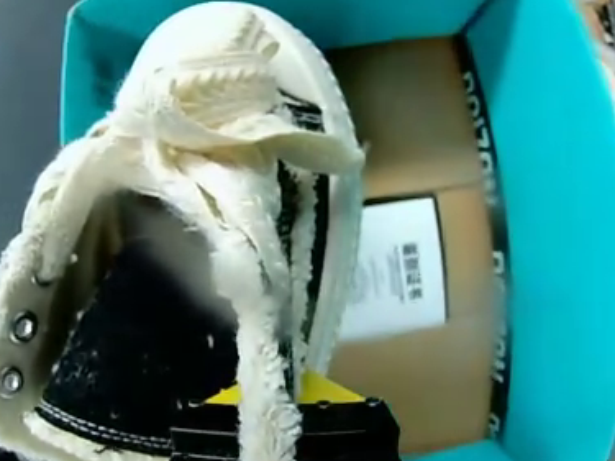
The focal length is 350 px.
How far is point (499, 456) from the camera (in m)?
0.232
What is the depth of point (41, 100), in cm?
31.5
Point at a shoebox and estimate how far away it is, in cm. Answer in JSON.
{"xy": [460, 53], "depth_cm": 24.3}
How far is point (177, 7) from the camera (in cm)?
17.2
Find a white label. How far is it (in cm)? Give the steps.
Position in the image: (397, 274)
Edge pixels: (382, 203), (395, 334)
Size in pixels = √((395 − 382)² + (334 − 203)²) = 132 px
Actual size ≈ 11.0 cm
Distance from the camera = focal length × actual size / size in pixels = 350 × 11.0 / 132 = 29.2 cm
